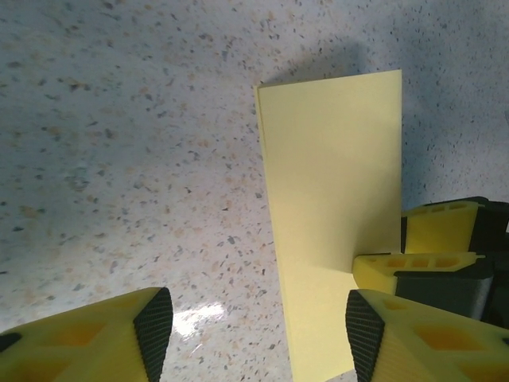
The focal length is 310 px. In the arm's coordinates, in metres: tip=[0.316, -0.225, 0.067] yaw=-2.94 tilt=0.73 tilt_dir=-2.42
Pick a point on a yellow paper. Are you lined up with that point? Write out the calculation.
Yellow paper: pixel (331, 131)
Where the gripper would land if lowered straight down: (181, 253)
Error right in the image ≈ 0.083 m
Error up in the image ≈ 0.056 m
Image right, in the arm's axes = (cos(yaw), sin(yaw)) = (cos(-2.94), sin(-2.94)) = (-0.980, -0.200)
Image up, in the arm's axes = (-sin(yaw), cos(yaw)) = (0.200, -0.980)
Move = error right × image right + error up × image up = 0.083 × (-0.980, -0.200) + 0.056 × (0.200, -0.980) = (-0.070, -0.071) m
New position = tip + move = (0.316, -0.225) + (-0.070, -0.071) = (0.246, -0.296) m
Distance to move = √((-0.070)² + (-0.071)²) = 0.100 m
Lined up (within 0.02 m)? 0.100 ≥ 0.02, so no
